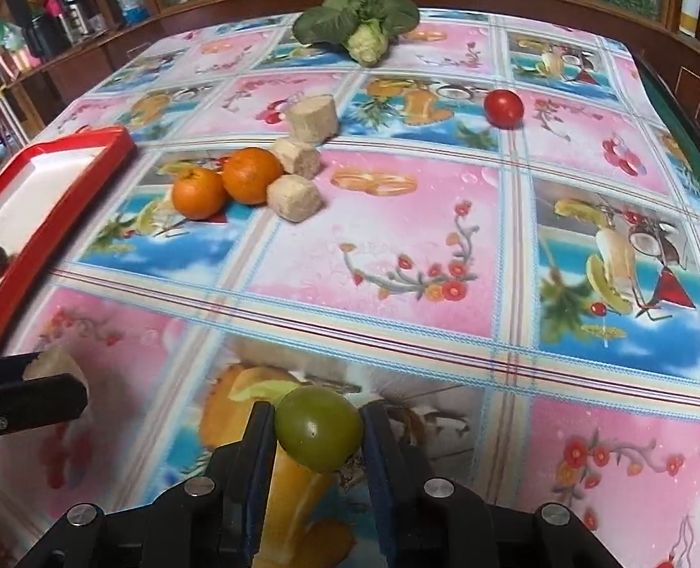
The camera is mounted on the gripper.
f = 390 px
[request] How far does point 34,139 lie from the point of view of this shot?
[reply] That's 0.385 meters.
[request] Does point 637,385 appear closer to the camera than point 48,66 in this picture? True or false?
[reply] True
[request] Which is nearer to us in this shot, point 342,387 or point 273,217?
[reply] Point 342,387, it seems.
